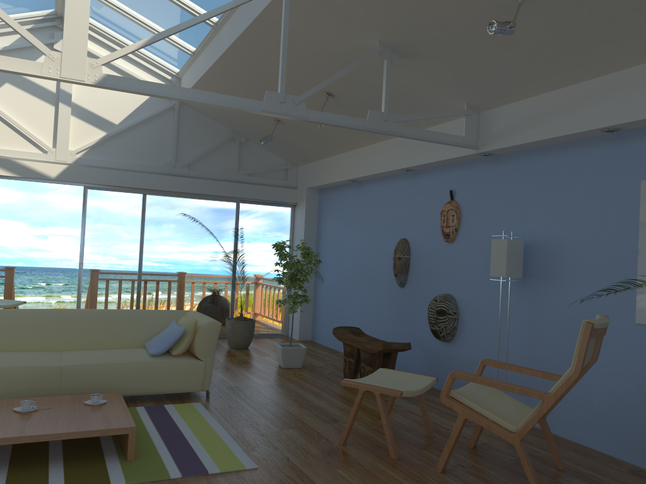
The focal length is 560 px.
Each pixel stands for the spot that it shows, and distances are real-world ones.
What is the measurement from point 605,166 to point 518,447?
6.84 feet

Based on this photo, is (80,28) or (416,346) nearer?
(80,28)

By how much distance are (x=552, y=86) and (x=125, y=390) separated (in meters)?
3.96

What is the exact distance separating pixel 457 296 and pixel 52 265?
422 inches

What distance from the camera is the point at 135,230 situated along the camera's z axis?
7393 mm

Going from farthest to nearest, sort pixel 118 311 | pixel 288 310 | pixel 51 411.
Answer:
pixel 288 310 → pixel 118 311 → pixel 51 411

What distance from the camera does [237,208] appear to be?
7987mm

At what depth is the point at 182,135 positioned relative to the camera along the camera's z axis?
25.2 ft

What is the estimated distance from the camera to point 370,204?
6804mm

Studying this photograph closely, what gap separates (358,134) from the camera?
20.8 feet

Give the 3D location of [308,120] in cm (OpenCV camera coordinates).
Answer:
(-10, -89, 410)

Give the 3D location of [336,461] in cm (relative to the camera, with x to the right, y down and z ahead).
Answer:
(8, 134, 341)

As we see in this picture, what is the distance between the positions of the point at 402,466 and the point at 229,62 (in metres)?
4.31

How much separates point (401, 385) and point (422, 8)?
2.58 metres

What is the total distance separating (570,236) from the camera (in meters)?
4.16

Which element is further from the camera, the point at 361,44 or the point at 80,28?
the point at 361,44

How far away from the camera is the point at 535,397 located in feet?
9.94

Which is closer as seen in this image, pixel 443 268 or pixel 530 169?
pixel 530 169

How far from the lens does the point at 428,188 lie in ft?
18.9

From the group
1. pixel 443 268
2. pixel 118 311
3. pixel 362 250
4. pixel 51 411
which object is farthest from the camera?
pixel 362 250

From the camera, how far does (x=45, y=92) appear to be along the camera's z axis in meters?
6.95

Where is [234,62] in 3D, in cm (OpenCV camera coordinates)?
(-91, -186, 580)

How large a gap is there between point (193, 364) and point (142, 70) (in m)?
4.56
